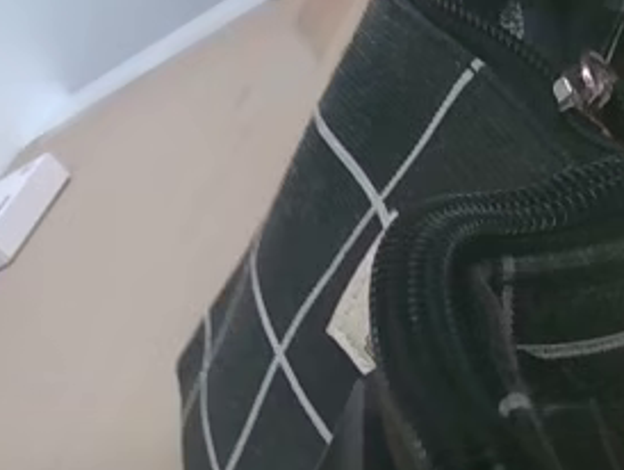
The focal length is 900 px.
- deeper object, point column 477, row 295 vs point column 46, row 452: point column 46, row 452
- farther of point column 440, row 272 and point column 92, row 459: point column 92, row 459
- point column 399, row 350 depth value: 72 millimetres
- estimated depth of point column 474, row 270: 85 millimetres
- camera-to-point column 301, row 215 distance: 166 millimetres
